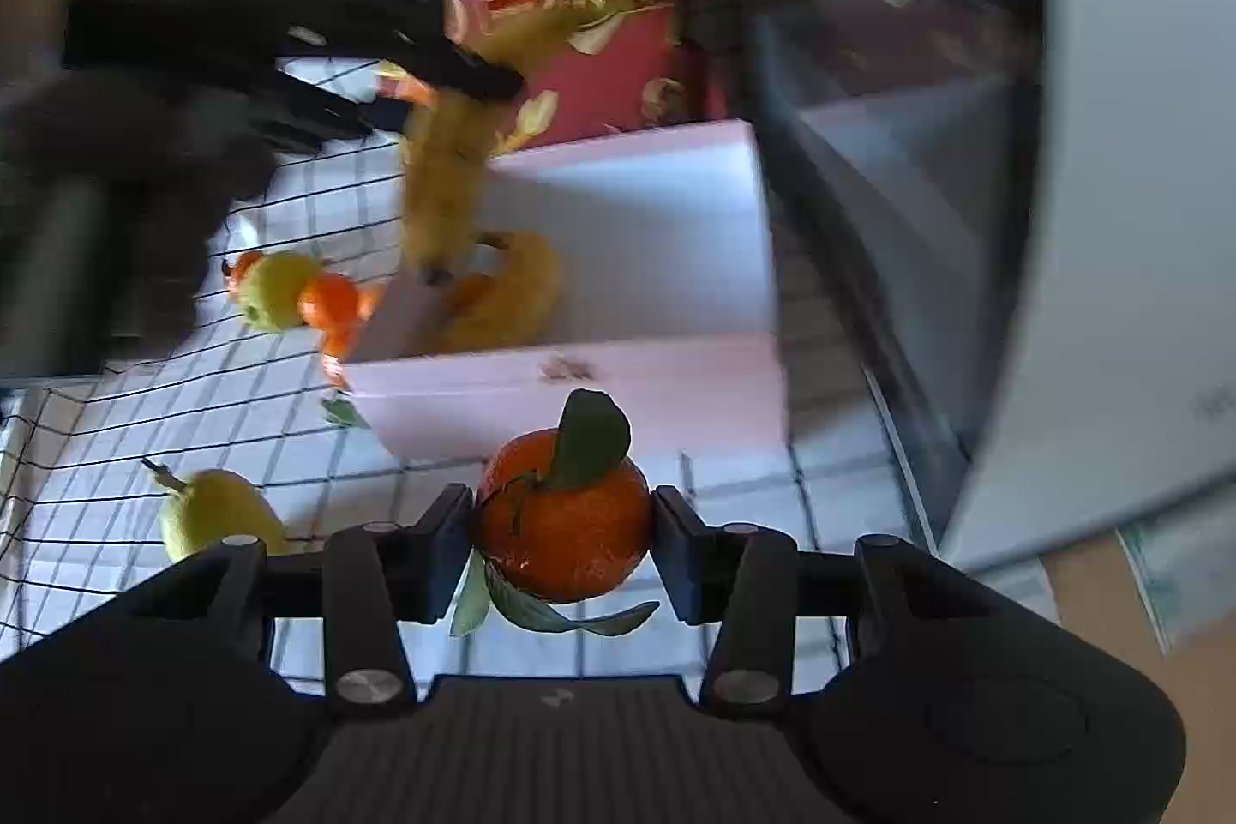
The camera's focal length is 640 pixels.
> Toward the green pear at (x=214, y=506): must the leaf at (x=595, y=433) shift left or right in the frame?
left
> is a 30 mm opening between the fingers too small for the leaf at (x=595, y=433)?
no
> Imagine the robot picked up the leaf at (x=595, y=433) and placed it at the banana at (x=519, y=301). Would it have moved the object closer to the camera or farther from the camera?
farther
